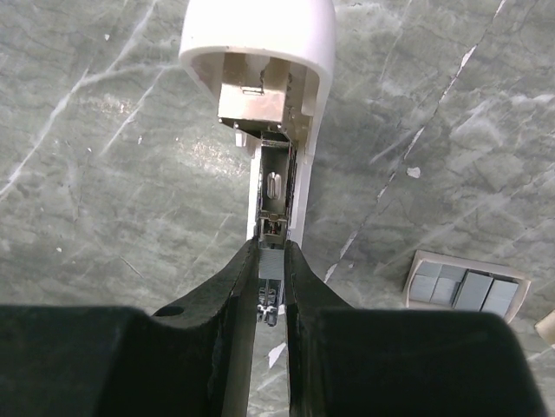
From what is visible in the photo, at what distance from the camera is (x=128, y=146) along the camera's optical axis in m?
0.180

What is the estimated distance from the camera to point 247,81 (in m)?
0.065

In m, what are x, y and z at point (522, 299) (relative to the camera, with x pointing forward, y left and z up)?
(0.175, -0.124, -0.048)

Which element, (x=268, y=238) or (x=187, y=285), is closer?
(x=268, y=238)

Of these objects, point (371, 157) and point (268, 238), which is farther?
point (371, 157)

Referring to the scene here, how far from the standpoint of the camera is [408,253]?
18.8cm

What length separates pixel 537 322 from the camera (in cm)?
19.6

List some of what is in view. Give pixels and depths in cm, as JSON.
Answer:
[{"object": "small tan-and-white box", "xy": [466, 287], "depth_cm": 18.0}, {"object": "white stapler", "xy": [260, 52], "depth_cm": 5.7}, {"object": "staples", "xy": [270, 262], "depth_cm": 15.3}]

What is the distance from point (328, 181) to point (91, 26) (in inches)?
5.41

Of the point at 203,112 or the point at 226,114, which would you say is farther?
the point at 203,112

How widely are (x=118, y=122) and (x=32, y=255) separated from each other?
106 mm

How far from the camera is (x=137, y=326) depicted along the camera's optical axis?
0.118 feet

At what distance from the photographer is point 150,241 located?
0.198 m

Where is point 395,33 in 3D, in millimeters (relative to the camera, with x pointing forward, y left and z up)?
(153, -50, 78)

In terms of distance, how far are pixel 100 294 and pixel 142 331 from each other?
207mm

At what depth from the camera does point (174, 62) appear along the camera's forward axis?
16.5 centimetres

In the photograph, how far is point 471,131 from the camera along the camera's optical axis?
0.164 meters

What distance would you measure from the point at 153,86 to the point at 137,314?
159 mm
